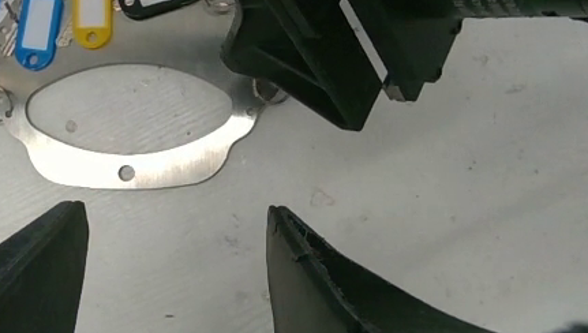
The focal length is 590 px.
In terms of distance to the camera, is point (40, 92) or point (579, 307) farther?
point (579, 307)

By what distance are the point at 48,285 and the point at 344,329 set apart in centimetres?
6.0

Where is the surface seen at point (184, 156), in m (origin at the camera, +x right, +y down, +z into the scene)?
(-0.060, -0.006, 0.320)

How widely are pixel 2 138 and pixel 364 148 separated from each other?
201mm

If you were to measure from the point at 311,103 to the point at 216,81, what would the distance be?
104 mm

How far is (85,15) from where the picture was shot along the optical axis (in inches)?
12.40

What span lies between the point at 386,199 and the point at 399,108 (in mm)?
50

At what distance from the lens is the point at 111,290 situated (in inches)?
12.23

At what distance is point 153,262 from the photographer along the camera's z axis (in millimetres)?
314

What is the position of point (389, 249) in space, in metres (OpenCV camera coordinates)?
(0.049, 0.044, 0.329)

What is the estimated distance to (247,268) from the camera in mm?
320

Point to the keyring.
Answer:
(131,165)

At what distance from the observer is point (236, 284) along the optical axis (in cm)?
31.9

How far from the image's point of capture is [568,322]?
0.338 meters

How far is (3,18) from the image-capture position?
0.313 m

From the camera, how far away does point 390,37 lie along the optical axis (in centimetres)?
18.1

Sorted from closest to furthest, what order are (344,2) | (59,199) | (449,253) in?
(344,2) → (59,199) → (449,253)

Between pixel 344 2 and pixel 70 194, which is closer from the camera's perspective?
pixel 344 2
